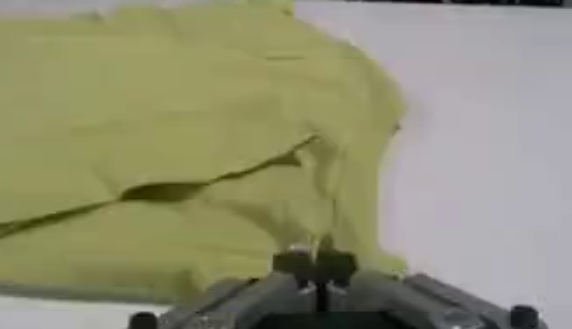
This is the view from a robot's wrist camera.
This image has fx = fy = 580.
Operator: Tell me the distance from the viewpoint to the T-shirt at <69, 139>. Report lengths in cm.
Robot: ~31.6 cm.
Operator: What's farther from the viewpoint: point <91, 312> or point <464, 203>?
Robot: Point <464, 203>.
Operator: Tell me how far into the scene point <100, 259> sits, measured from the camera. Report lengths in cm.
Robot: ~23.2 cm.
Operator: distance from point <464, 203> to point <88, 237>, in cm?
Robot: ~16.7 cm.
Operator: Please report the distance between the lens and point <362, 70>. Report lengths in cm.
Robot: ~38.9 cm.
